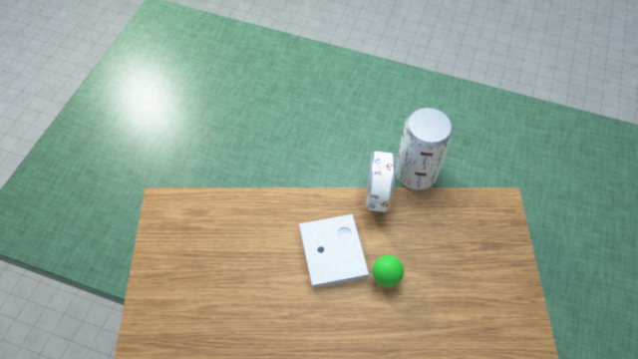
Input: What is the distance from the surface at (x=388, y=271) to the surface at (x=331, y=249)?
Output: 4 inches
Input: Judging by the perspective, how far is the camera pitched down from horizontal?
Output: 58°
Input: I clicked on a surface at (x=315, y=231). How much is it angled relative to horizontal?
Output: 0°
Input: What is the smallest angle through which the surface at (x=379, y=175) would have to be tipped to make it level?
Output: 20°
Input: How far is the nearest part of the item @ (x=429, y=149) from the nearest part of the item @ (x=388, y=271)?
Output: 5 inches
